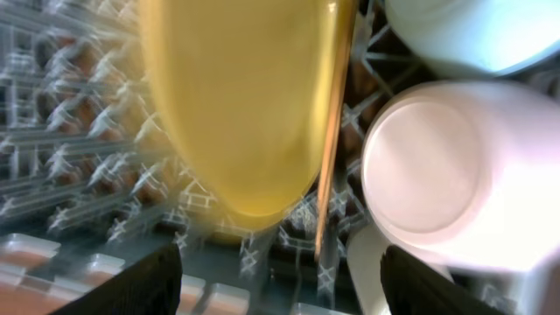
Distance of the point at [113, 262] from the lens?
Roughly 26.3 cm.
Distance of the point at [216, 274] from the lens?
Roughly 25.8 cm.
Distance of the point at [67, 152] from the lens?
Roughly 31.5 cm.
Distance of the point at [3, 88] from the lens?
Roughly 31.0 cm.
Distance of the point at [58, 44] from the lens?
Roughly 29.6 cm.
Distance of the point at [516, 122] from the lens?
Roughly 13.3 cm.
